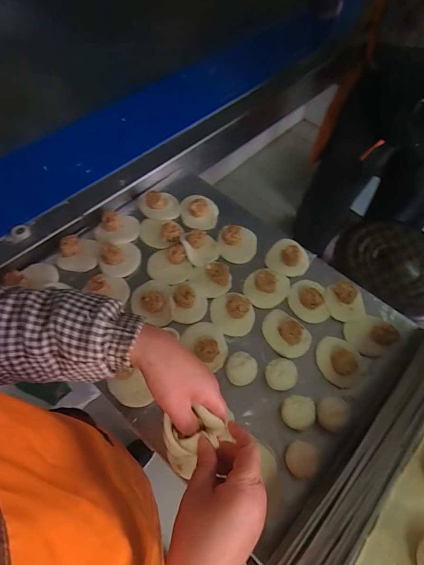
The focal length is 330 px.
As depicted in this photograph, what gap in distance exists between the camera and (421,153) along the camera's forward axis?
0.849 metres

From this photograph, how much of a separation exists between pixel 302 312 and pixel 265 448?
0.259 meters

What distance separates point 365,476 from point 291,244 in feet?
1.417

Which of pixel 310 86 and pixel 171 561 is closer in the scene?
pixel 171 561

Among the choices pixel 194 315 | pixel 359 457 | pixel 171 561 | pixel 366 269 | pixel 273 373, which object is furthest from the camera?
pixel 366 269

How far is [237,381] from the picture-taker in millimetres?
549

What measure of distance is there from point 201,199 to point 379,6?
68.4 centimetres

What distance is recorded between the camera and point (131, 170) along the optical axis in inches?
30.48

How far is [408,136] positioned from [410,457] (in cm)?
78.2

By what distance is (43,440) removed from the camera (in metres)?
0.254

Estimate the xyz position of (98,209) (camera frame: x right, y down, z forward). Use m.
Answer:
(-0.242, -0.157, 0.714)

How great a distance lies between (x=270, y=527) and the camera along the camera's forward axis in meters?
0.474

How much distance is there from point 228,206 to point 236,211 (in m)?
0.026

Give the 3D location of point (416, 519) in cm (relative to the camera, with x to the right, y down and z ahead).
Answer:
(20.4, 23.7, 31.9)

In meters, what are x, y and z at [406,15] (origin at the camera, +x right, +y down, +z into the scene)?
(0.446, -0.613, 0.756)

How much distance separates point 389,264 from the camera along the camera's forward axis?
88.8 centimetres

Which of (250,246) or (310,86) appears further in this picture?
(310,86)

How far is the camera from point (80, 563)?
0.655 feet

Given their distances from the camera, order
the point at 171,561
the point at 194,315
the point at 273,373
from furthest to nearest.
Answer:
the point at 194,315 > the point at 273,373 > the point at 171,561

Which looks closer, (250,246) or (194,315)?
(194,315)

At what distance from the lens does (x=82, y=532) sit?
21.3cm

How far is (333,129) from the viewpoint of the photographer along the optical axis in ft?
3.579

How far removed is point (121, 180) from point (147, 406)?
494mm
